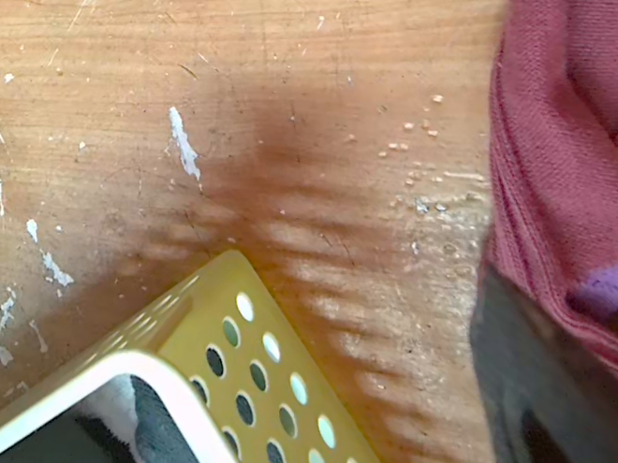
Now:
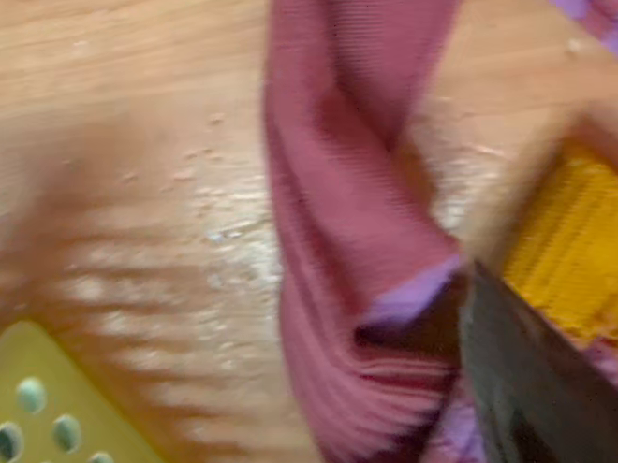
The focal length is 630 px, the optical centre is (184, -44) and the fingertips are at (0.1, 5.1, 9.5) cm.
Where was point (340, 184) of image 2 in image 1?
[566, 158]
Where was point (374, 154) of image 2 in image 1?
[599, 139]
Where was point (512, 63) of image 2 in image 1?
out of view
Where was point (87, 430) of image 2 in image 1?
[286, 352]
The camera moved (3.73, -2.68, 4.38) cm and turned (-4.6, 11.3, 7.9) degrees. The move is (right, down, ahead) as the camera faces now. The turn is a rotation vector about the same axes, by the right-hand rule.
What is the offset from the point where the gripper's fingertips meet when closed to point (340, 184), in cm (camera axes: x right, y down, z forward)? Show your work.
Match in image 1: (566, 158)
Lens distortion: small
Without the rotation = (566, 158) rotated by (4.6, -11.3, -7.9) degrees = (425, 48)
Disparity in y = 48 - 184 = -136 px
Pixels from centre = 48 - (-44) = 92 px
Depth = (focal length * move down - pixels from centre * move ahead) / disparity = (630 * (-2.68) - 92 * 4.38) / (-136) = (-1688.4 - 402.96) / (-136) = -2091.36 / (-136) = 15.4 cm
Right of the camera ≈ 3.8 cm
Down from the camera ≈ 5.2 cm
From the fingertips = (right, down, depth) - fingertips = (3.8, 5.2, 15.4) - (0.1, 5.1, 9.5) = (3.7, 0.1, 5.9) cm
Between the fingers? no
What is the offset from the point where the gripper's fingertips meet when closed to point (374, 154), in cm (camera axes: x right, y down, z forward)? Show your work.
Match in image 1: (599, 139)
Lens distortion: small
Without the rotation = (599, 139) rotated by (4.6, -11.3, -7.9) degrees = (450, 26)
Disparity in y = 26 - 154 = -128 px
Pixels from centre = 26 - (-44) = 70 px
Depth = (focal length * move down - pixels from centre * move ahead) / disparity = (630 * (-2.68) - 70 * 4.38) / (-128) = (-1688.4 - 306.6) / (-128) = -1995 / (-128) = 15.6 cm
Right of the camera ≈ 4.7 cm
Down from the camera ≈ 4.6 cm
From the fingertips = (right, down, depth) - fingertips = (4.7, 4.6, 15.6) - (0.1, 5.1, 9.5) = (4.6, -0.5, 6.1) cm
Between the fingers? no
